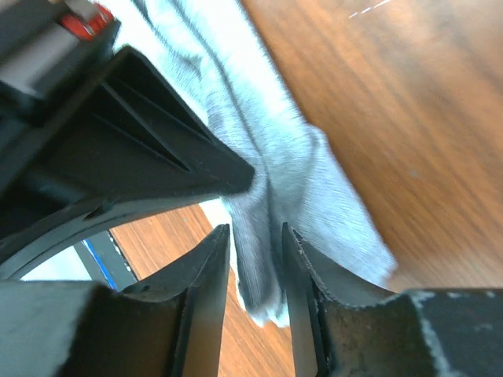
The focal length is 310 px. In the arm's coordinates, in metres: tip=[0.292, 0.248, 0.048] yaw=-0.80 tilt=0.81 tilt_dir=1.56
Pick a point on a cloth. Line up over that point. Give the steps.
Cloth: at (205, 45)
Going straight down, the gripper lands at: (282, 214)
Offset right in the picture ≈ -0.055 m
Offset up in the picture ≈ 0.088 m
Picture right, in the arm's axes = (cos(yaw), sin(yaw)) = (cos(-0.80), sin(-0.80)) = (0.697, -0.717)
Picture up, in the arm's axes = (-sin(yaw), cos(yaw)) = (0.717, 0.697)
Move = offset right × picture right + offset up × picture up = -0.055 × (0.697, -0.717) + 0.088 × (0.717, 0.697) = (0.025, 0.101) m
Goal = tip + move = (0.292, 0.248) + (0.025, 0.101) = (0.317, 0.349) m
Length of the move = √(0.025² + 0.101²) = 0.104 m
Already lined up (within 0.02 m)? 0.104 ≥ 0.02, so no
